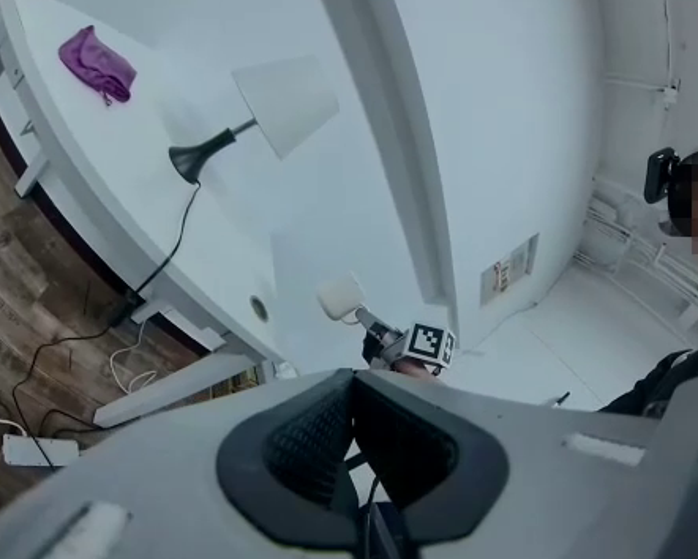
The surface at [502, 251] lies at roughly 1.28 m from the camera.
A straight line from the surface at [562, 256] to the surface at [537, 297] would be 0.43 m long.
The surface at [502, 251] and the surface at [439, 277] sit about 0.41 m from each other.
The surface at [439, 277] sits 1.40 m from the camera.
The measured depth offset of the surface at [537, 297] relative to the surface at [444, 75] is 1.28 m.
